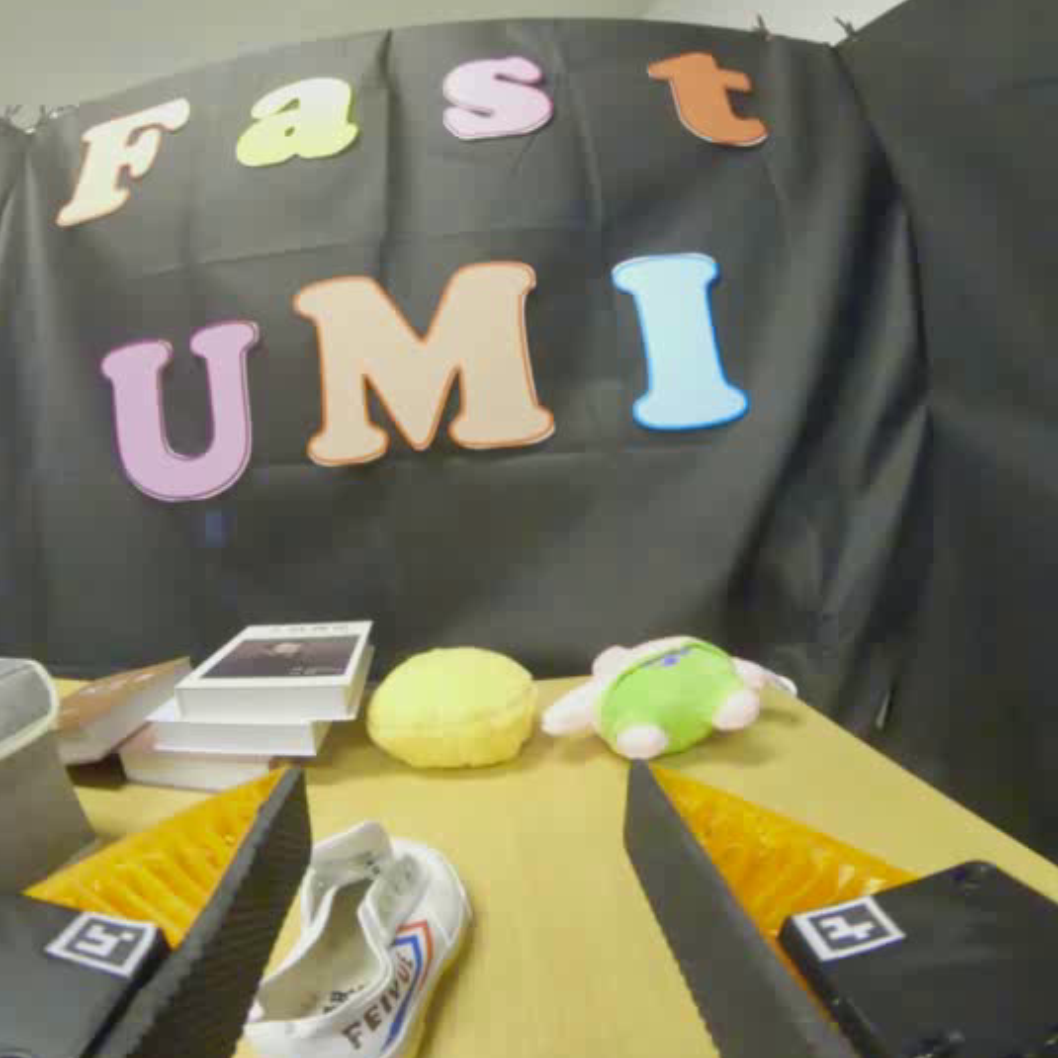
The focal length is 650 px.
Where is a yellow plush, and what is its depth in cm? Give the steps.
Pixel: (453, 705)
Endpoints: (370, 706), (534, 706)
Apparent size = 534 - 370 = 164 px
Real size ≈ 15.6 cm
Depth = focal length × real size / apparent size = 650 × 15.6 / 164 = 61.8 cm
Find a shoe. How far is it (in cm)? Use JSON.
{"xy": [374, 991], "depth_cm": 21.4}
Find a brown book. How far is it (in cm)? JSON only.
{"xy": [111, 701], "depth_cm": 62.6}
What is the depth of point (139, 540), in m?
1.093
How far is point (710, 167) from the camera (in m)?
0.937
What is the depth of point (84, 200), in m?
1.096
